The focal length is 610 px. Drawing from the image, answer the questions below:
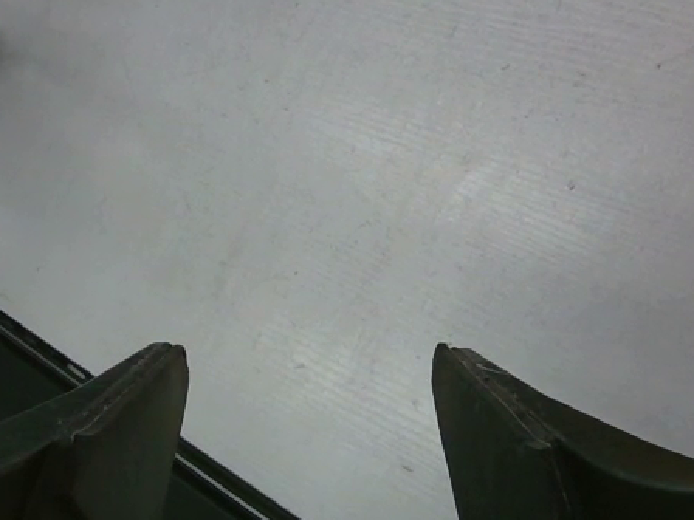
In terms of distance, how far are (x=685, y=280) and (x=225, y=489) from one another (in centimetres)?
26.7

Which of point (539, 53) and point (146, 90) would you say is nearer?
point (539, 53)

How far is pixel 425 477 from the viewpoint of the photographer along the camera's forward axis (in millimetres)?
315

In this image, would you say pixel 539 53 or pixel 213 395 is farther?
pixel 213 395

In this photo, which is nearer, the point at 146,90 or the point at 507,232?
the point at 507,232

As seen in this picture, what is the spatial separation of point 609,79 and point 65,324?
362 millimetres

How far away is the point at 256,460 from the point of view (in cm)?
34.9

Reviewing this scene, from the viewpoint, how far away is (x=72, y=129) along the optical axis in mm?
419

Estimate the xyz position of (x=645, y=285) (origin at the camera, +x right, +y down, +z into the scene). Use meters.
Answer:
(0.137, 0.012, 0.288)

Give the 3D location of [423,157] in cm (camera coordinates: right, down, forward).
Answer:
(4.1, -5.5, 33.0)

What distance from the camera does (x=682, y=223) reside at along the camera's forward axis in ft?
0.937

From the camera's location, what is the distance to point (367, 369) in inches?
13.01

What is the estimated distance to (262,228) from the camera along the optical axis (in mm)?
359

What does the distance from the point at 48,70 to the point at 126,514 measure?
0.418 meters

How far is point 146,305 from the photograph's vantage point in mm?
384

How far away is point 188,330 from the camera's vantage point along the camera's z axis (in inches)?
14.65

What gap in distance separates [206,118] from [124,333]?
149 millimetres

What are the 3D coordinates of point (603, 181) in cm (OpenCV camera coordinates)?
(12.3, -3.8, 29.8)

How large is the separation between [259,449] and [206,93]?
0.221m

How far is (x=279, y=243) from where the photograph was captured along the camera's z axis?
0.355 meters

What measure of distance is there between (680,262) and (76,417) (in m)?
0.274

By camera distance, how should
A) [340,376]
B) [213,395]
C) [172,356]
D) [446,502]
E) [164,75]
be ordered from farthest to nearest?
[164,75]
[213,395]
[340,376]
[446,502]
[172,356]

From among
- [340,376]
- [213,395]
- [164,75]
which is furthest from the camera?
[164,75]
